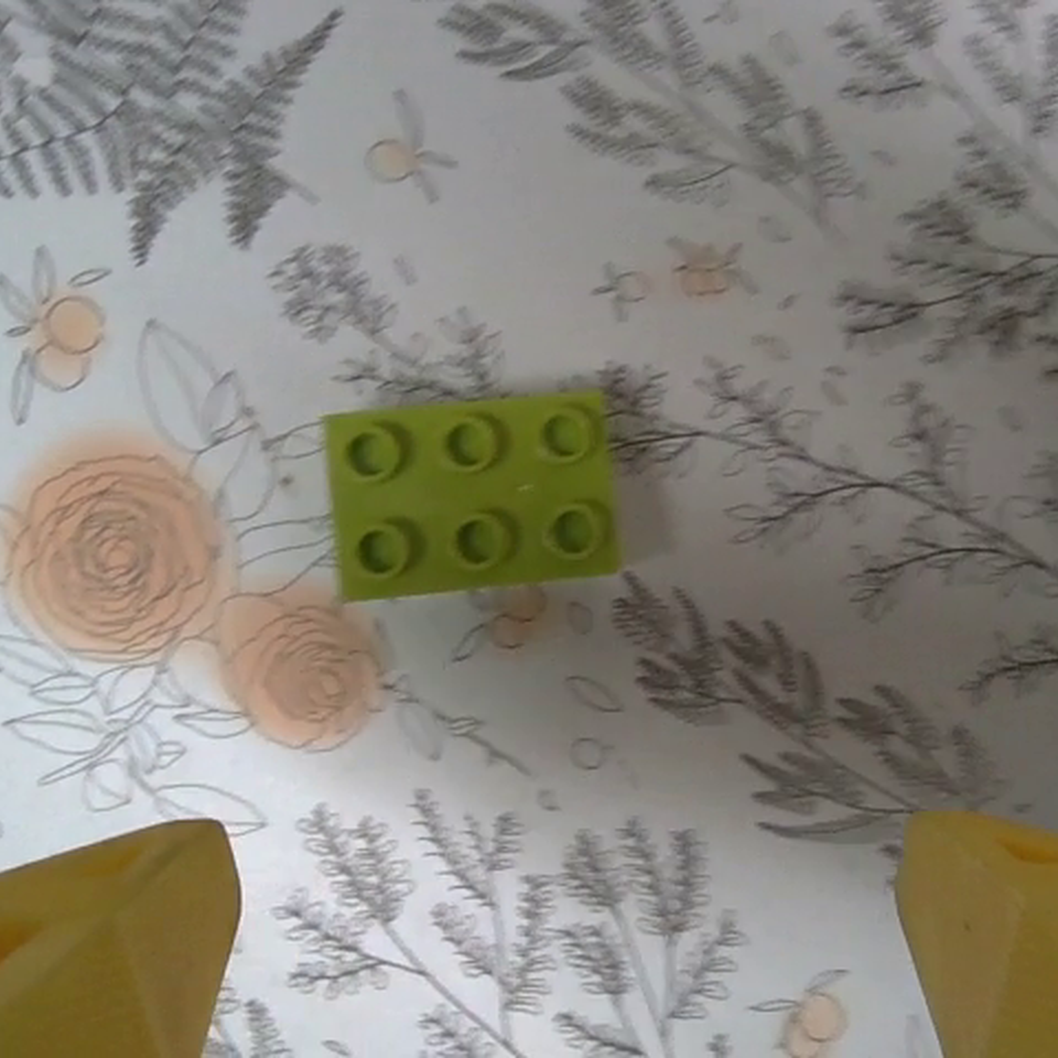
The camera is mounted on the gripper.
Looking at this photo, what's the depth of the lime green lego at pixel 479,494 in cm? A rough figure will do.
About 14 centimetres
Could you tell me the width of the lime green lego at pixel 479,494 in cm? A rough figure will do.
About 3 centimetres
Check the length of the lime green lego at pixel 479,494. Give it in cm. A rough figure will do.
About 5 centimetres
